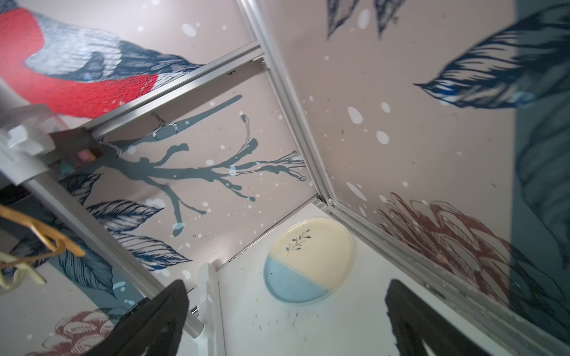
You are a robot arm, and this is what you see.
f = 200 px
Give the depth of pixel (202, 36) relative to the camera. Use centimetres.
Approx. 45.4 centimetres

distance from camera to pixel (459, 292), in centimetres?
Approx. 31.7 centimetres

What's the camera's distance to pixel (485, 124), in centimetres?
Approx. 19.6 centimetres

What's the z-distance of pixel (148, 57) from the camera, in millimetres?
Approx. 430 millimetres

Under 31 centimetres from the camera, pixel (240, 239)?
No

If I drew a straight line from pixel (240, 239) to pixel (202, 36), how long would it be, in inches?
Approx. 20.0 inches

